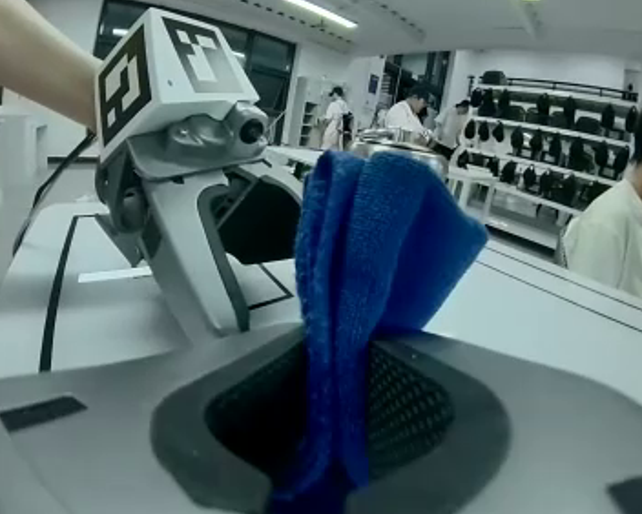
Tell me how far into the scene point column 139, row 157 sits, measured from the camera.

~4.6 inches.

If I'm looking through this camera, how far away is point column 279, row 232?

~8.4 inches.

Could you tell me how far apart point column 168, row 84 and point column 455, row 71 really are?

~236.9 inches.

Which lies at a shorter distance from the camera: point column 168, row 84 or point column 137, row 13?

Point column 168, row 84.

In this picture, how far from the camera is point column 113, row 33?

~105.0 inches.

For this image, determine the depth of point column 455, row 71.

~164.9 inches.

